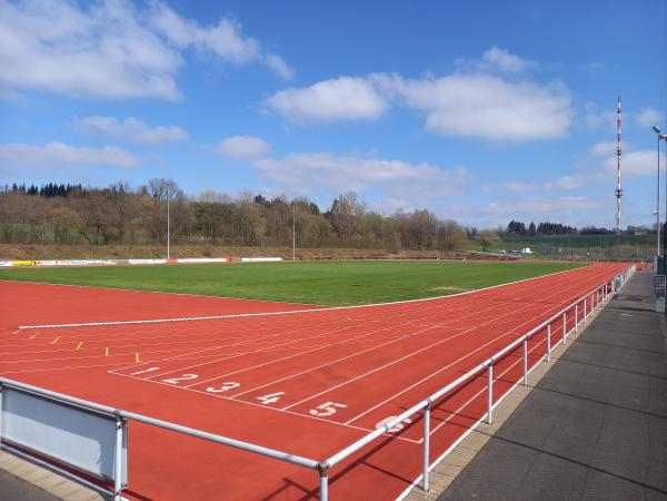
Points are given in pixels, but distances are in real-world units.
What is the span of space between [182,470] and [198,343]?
26.8ft

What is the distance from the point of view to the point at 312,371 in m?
10.9

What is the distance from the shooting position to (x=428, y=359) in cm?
1216

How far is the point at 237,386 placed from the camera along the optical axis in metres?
9.70

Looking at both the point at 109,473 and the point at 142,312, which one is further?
the point at 142,312

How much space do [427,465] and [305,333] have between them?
33.6 ft

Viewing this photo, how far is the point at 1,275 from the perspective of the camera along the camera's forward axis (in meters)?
41.2

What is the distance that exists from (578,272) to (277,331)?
4801 centimetres

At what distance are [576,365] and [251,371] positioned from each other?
7395 millimetres

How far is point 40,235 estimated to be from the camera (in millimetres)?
75062

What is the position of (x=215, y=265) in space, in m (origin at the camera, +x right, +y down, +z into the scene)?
(-15.17, 1.92, 63.34)

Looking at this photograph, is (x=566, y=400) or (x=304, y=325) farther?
(x=304, y=325)

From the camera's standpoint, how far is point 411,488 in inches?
217

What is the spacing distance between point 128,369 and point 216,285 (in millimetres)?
22632

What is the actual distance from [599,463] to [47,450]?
6.65 meters

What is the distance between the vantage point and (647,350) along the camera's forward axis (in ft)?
43.6

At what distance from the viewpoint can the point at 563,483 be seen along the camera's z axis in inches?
219

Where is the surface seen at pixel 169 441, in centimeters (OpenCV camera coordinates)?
(-231, 268, 696)

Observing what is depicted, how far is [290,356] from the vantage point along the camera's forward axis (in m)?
12.3

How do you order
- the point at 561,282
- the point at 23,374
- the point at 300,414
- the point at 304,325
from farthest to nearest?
the point at 561,282
the point at 304,325
the point at 23,374
the point at 300,414

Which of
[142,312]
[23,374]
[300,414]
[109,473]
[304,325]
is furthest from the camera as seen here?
[142,312]

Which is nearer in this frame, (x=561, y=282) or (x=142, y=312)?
(x=142, y=312)

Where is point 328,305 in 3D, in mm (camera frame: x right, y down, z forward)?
(-233, 2558, 22984)
